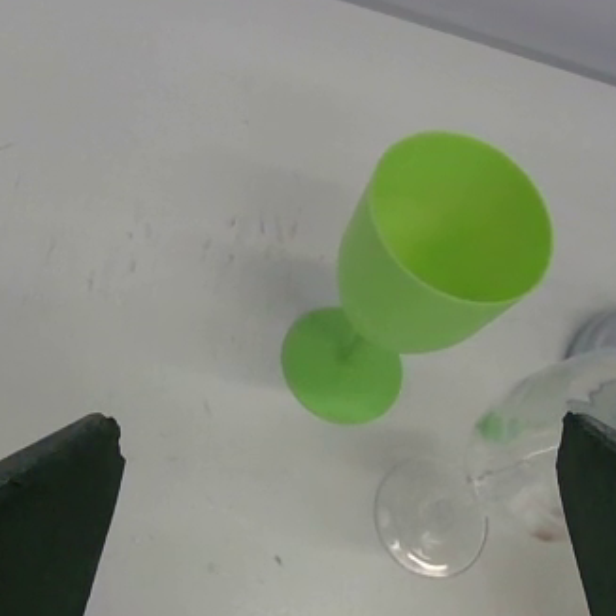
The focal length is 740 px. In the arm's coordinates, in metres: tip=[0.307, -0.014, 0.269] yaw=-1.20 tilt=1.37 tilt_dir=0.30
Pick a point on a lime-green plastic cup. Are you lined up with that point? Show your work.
Lime-green plastic cup: at (445, 247)
Going straight down, the gripper lands at: (180, 604)
Gap right in the image ~ 0.098 m
Gap up in the image ~ 0.158 m
Image right, in the arm's axes = (cos(yaw), sin(yaw)) = (cos(-1.20), sin(-1.20)) = (0.362, -0.932)
Image up, in the arm's axes = (-sin(yaw), cos(yaw)) = (0.932, 0.362)
Move = gap right * image right + gap up * image up = 0.098 * (0.362, -0.932) + 0.158 * (0.932, 0.362) = (0.183, -0.034) m
Target = tip + move = (0.307, -0.014) + (0.183, -0.034) = (0.490, -0.048) m
Distance to move = sqrt(0.183**2 + (-0.034)**2) = 0.186 m
Lined up (within 0.02 m)? 0.186 >= 0.02, so no
